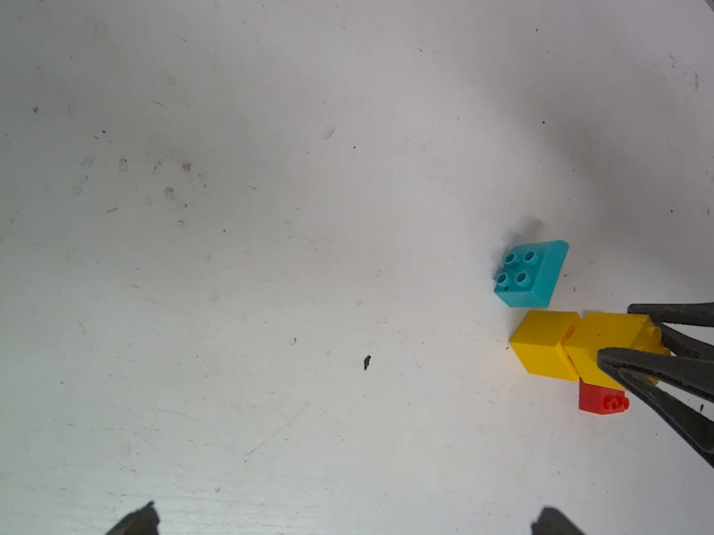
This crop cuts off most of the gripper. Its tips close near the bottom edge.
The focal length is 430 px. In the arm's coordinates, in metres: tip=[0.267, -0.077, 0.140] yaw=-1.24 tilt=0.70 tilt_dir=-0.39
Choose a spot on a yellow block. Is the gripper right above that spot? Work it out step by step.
Yellow block: pixel (546, 327)
Going straight down, the gripper lands at: (214, 406)
Error right in the image ≈ 0.221 m
Error up in the image ≈ 0.032 m
Image right, in the arm's axes = (cos(yaw), sin(yaw)) = (cos(-1.24), sin(-1.24)) = (0.325, -0.946)
Image up, in the arm's axes = (-sin(yaw), cos(yaw)) = (0.946, 0.325)
Move = error right × image right + error up × image up = 0.221 × (0.325, -0.946) + 0.032 × (0.946, 0.325) = (0.102, -0.199) m
New position = tip + move = (0.267, -0.077) + (0.102, -0.199) = (0.369, -0.276) m
Length of the move = √(0.102² + (-0.199)²) = 0.224 m
Lined up (within 0.02 m)? 0.224 ≥ 0.02, so no
